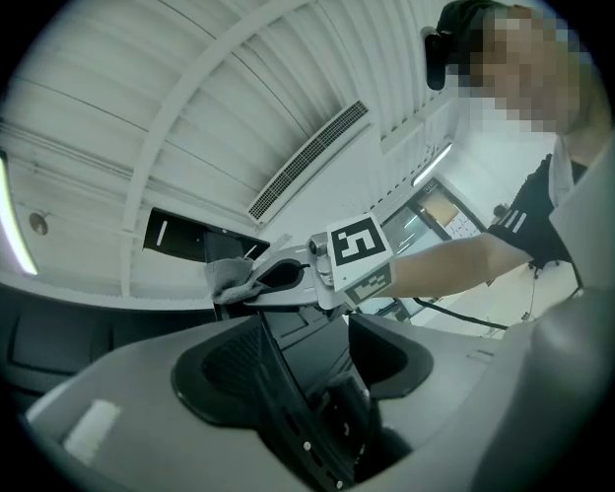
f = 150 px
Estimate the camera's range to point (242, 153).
42.4 inches.
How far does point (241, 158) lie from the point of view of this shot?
43.7 inches.
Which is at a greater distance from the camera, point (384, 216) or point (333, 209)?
Point (384, 216).
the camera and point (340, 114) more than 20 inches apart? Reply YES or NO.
YES.
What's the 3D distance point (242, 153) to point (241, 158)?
1.8 inches.
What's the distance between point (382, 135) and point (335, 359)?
92.9 inches.
